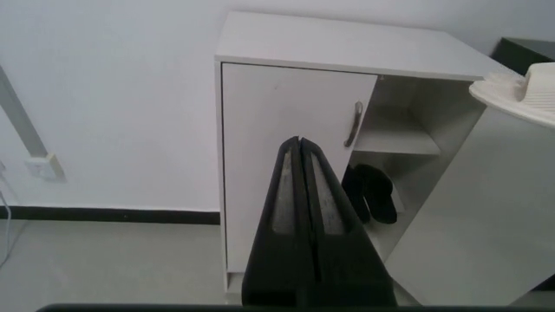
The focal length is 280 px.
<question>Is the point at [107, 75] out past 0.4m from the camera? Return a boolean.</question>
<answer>true</answer>
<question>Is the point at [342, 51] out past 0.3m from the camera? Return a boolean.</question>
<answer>true</answer>
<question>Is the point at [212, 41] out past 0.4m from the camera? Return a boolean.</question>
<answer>true</answer>
